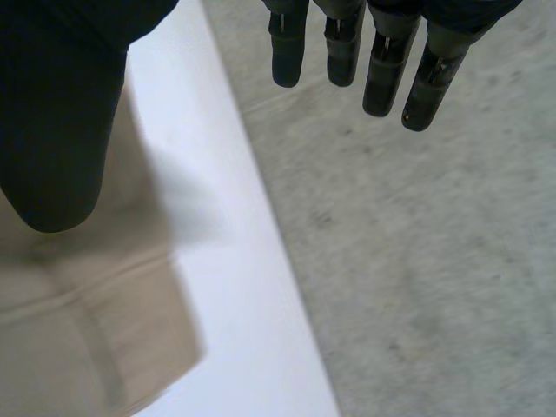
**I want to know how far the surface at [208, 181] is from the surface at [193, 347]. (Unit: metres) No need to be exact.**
0.16 m.

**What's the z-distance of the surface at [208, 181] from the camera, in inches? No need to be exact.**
13 in.

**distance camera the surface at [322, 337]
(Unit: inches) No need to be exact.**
20 in.

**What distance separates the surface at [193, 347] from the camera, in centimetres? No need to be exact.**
22 cm.

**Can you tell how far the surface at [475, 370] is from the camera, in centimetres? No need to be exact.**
45 cm.

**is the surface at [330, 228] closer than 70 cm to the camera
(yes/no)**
Yes.

